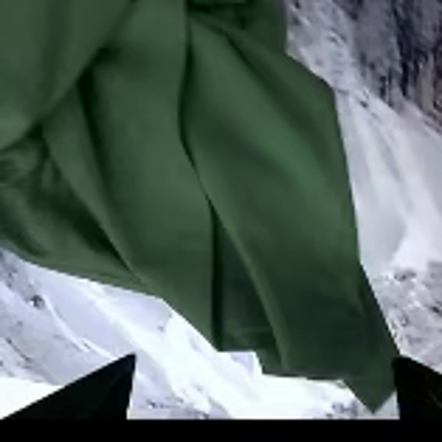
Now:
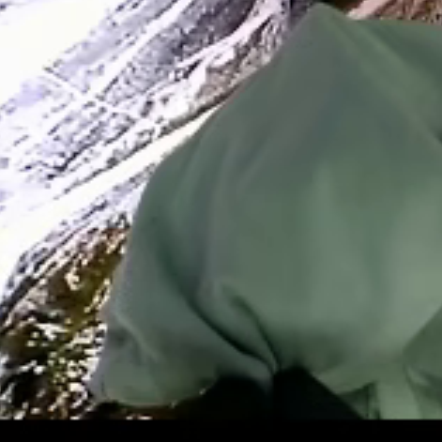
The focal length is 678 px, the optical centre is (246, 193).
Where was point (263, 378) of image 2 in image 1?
on the gripper
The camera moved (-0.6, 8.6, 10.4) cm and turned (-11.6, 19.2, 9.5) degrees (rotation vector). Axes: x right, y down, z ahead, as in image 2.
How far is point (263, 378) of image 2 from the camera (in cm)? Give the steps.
Match in image 1: it moves with the camera, so can't triangulate
Estimated depth ≈ 12.0 cm
